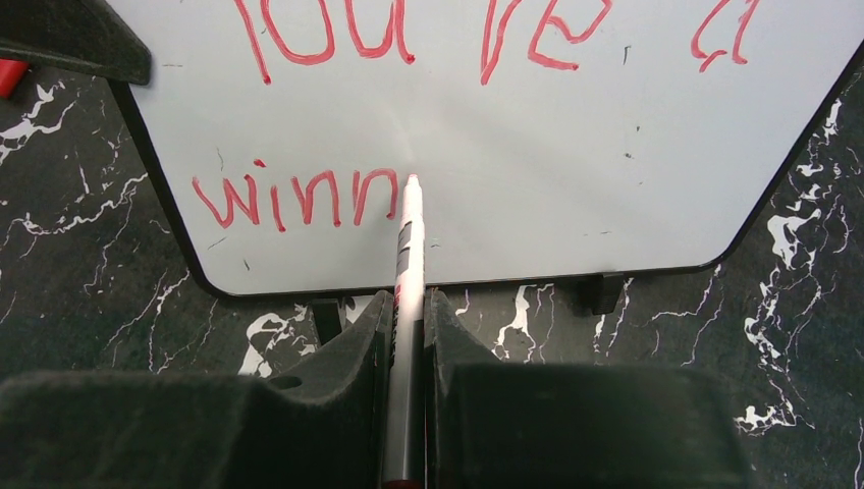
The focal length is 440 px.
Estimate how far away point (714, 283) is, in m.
0.296
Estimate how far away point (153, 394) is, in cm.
3.2
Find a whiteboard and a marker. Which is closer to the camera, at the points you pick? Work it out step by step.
Whiteboard: pixel (595, 165), depth ~ 20.2 cm
Marker: pixel (406, 311), depth ~ 13.4 cm
Compare the depths: 13.4 < 20.2
Closer: marker
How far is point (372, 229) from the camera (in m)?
0.214
